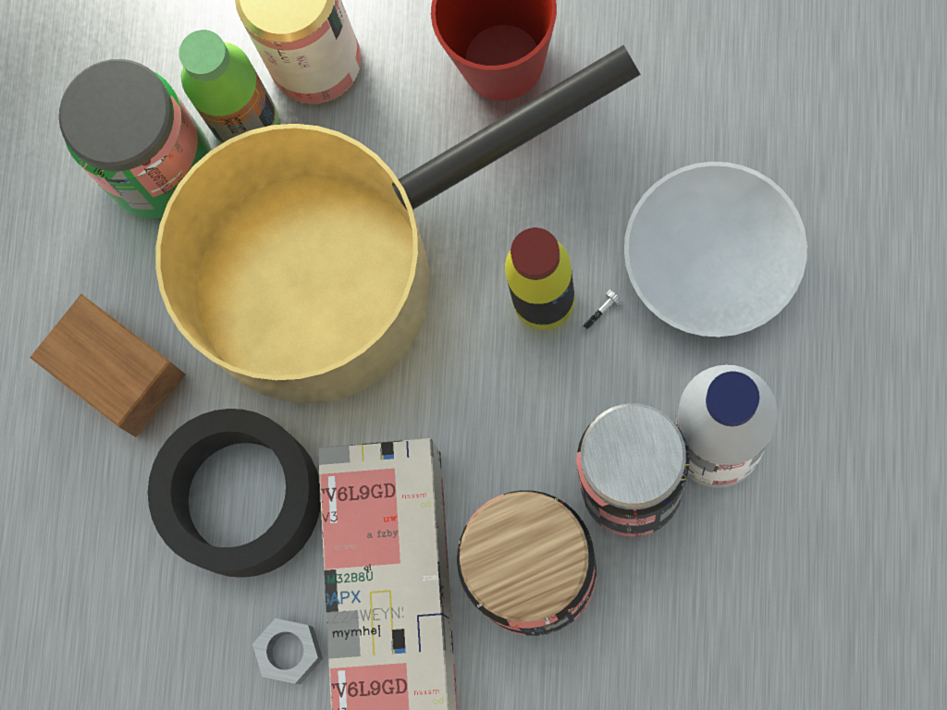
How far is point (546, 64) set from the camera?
122.6 centimetres

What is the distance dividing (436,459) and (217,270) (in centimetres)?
21.3

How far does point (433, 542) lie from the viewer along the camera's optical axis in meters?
1.10

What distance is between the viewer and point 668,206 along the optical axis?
3.870ft

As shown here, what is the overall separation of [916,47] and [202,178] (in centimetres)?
49.7

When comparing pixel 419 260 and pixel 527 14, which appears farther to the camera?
pixel 527 14

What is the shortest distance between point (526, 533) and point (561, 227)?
252 mm

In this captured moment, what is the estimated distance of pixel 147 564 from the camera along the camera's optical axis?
1175 mm

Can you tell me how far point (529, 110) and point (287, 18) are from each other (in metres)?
0.17

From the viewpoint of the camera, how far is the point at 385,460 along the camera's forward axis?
3.642 feet

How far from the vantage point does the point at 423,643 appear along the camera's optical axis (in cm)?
108.4

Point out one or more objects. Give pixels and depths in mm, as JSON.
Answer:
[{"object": "cup", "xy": [496, 42], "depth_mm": 1228}]

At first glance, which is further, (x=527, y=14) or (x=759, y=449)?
(x=527, y=14)

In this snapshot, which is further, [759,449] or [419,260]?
[419,260]

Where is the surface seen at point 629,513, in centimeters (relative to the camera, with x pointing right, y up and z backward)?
(9.2, -9.4, -103.2)

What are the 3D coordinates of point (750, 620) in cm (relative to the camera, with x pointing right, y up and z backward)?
(18.0, -17.3, -113.4)

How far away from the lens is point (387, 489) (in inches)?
43.55

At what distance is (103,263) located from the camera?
122.2cm
